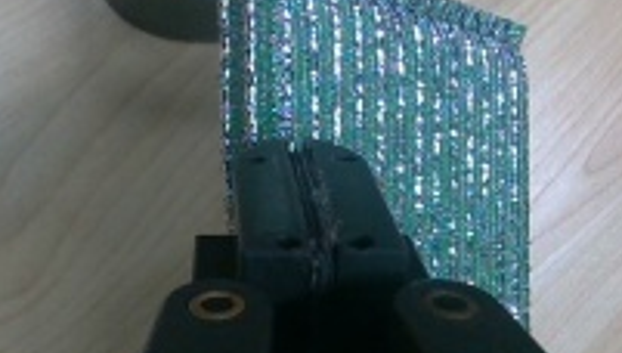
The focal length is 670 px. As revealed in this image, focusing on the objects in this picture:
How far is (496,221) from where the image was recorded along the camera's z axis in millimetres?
184

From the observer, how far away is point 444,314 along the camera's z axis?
75 millimetres

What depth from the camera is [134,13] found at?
0.20 m

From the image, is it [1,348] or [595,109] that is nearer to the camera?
[1,348]

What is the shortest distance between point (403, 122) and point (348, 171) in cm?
5.9

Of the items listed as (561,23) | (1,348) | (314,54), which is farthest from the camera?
(561,23)

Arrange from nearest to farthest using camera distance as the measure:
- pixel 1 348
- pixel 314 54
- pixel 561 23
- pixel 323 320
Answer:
pixel 323 320
pixel 314 54
pixel 1 348
pixel 561 23

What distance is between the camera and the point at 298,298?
8.3cm

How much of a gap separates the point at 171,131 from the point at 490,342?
150mm

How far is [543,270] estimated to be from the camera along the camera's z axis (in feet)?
0.81

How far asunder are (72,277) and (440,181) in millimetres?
106

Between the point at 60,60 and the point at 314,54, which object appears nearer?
the point at 314,54

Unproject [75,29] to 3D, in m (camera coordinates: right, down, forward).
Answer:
(-0.071, -0.044, 0.196)

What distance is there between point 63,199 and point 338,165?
4.40 inches

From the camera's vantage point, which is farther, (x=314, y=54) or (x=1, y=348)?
(x=1, y=348)

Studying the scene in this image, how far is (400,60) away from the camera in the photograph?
0.16 m

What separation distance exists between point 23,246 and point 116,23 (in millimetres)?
73

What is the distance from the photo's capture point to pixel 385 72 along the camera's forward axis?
0.16 m

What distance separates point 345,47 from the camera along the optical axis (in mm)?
148

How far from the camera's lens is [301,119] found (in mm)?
135

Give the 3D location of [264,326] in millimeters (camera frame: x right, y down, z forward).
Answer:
(-5, 16, 71)

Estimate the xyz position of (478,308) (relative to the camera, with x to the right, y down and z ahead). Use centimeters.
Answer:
(1.8, 1.5, 7.7)

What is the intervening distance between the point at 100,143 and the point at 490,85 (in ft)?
0.37
